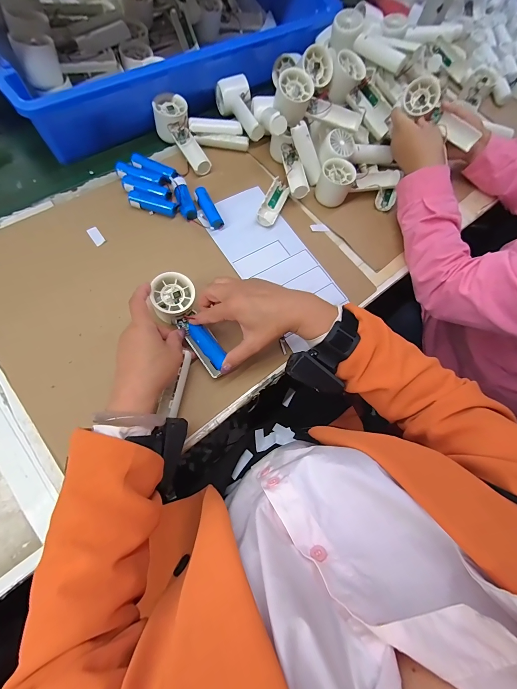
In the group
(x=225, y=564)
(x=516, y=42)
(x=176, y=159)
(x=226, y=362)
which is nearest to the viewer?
(x=225, y=564)

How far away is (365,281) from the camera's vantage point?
0.492 metres

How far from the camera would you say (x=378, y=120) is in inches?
21.43

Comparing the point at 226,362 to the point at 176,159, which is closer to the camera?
the point at 226,362

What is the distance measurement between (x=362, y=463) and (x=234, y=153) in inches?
21.89

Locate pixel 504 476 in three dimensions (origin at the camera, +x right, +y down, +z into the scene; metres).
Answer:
(0.198, 0.106, 0.238)

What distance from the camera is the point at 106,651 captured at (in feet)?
0.727

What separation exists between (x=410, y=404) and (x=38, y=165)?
31.09 inches

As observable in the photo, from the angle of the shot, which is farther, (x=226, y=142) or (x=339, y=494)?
(x=226, y=142)

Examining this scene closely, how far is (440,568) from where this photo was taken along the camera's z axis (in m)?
0.188

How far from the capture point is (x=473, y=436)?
0.290 m

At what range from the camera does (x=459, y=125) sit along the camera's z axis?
51.6 centimetres

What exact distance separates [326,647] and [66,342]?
1.368ft

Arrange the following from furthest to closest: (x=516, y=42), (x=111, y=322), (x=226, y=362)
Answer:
(x=516, y=42) > (x=111, y=322) > (x=226, y=362)

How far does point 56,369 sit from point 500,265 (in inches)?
23.59

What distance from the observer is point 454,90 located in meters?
0.669

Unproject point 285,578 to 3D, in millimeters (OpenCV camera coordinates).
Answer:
(19, 160, 202)

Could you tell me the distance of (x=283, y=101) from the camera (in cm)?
47.3

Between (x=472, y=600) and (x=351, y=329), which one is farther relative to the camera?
(x=351, y=329)

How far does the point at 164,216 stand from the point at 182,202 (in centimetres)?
3.7

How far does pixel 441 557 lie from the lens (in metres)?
0.193

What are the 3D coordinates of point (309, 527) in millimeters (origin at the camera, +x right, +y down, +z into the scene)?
(41, 149, 241)

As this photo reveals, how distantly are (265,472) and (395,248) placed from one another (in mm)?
422
